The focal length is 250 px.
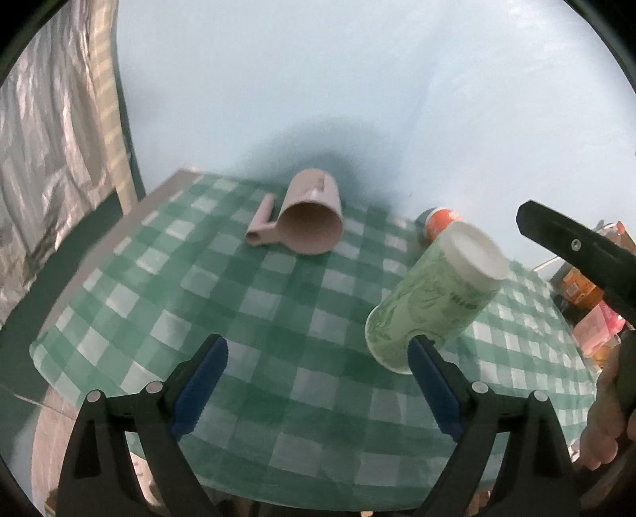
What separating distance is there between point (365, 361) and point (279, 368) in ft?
0.26

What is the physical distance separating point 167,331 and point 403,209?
0.38 meters

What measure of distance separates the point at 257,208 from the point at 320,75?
0.686 feet

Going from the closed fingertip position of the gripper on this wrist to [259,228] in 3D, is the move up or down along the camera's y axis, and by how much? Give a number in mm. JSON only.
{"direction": "up", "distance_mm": 80}

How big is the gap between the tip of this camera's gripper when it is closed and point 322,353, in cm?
9.1

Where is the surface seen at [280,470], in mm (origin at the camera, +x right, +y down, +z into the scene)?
(-27, 151, 135)

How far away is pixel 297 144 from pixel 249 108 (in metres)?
0.10

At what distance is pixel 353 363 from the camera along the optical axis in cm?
21.0

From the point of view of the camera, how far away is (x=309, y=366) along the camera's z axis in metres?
0.20

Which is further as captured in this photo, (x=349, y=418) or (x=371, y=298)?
(x=371, y=298)

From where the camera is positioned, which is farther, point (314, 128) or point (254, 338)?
point (314, 128)

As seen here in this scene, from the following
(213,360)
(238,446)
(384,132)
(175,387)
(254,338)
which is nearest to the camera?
(175,387)

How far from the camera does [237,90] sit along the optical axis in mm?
280

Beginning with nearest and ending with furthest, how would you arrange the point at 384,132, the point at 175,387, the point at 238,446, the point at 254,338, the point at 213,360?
the point at 175,387, the point at 213,360, the point at 238,446, the point at 254,338, the point at 384,132

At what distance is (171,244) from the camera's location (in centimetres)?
25.7

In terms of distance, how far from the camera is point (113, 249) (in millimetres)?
229

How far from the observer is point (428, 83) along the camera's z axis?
0.23 meters

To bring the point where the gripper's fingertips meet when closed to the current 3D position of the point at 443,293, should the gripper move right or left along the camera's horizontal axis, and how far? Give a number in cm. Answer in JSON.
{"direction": "right", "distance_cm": 8.6}

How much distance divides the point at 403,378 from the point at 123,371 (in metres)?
0.26

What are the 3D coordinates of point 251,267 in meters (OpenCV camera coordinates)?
(-0.072, -0.001, 0.262)

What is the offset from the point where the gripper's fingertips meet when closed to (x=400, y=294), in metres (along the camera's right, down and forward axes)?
(0.068, -0.014, 0.060)

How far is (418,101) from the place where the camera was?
25.7 cm

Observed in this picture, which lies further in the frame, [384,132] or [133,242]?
[384,132]

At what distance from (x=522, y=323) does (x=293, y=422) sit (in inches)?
15.31

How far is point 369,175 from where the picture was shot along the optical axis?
0.36 meters

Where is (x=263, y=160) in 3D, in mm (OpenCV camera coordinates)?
(-86, -174, 361)

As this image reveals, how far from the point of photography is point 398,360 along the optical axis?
0.659 feet
